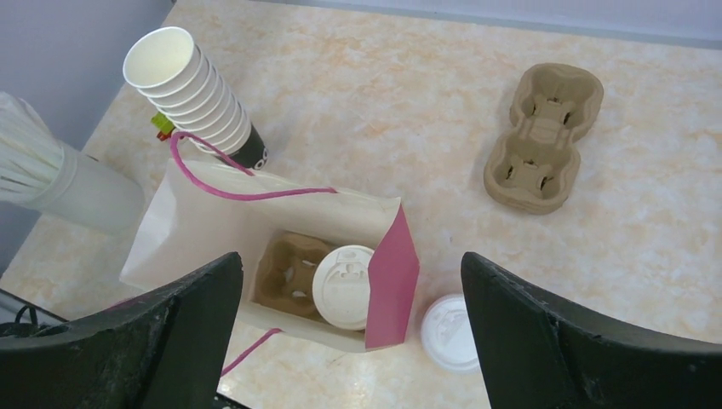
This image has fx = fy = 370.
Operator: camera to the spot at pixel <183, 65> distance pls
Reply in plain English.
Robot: That's 41.2 centimetres.
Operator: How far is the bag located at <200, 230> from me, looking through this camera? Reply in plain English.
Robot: Approximately 36.5 centimetres.
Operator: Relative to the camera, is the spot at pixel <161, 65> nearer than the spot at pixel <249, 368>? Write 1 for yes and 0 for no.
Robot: 1
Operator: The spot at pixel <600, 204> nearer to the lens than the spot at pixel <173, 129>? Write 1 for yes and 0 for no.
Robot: 1
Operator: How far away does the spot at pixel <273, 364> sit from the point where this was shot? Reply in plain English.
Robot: Looks like 50.8 centimetres.
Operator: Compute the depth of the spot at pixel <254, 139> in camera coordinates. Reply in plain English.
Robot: It's 55.9 centimetres away.
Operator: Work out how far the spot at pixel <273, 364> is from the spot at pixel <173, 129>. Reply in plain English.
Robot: roughly 44.7 centimetres
